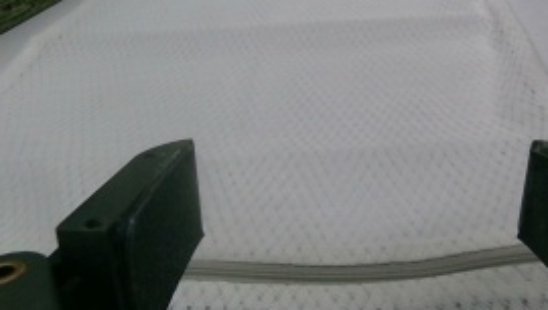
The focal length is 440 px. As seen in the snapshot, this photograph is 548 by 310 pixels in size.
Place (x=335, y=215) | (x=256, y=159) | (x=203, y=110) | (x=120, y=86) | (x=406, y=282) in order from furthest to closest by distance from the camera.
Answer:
1. (x=120, y=86)
2. (x=203, y=110)
3. (x=256, y=159)
4. (x=335, y=215)
5. (x=406, y=282)

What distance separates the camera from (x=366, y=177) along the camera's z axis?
22.2 centimetres

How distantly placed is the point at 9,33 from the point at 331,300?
1.304 feet

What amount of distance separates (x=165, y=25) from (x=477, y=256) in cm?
32.3

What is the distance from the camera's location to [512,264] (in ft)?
0.560

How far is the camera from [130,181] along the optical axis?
0.286ft

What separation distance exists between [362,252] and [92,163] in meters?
0.160

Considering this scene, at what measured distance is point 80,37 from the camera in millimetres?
399

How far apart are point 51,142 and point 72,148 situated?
18mm

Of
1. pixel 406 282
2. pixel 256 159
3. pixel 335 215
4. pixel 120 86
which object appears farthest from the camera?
pixel 120 86

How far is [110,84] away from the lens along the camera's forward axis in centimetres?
33.0

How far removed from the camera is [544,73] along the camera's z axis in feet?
0.856

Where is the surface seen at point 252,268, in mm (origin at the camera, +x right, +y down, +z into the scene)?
(-8, 47, 187)

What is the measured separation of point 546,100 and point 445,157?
0.269 feet

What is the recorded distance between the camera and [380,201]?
209mm

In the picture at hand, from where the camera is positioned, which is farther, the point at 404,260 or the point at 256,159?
the point at 256,159

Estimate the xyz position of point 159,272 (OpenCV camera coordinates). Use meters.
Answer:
(-0.021, 0.022, 0.086)

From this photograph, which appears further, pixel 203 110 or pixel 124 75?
pixel 124 75

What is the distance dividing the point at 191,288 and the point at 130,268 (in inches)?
4.73

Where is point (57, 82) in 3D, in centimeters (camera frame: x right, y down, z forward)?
(-15.5, -5.3, 34.5)

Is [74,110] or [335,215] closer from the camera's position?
[335,215]

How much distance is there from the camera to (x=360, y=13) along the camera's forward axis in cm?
35.7

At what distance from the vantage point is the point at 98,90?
0.326 meters
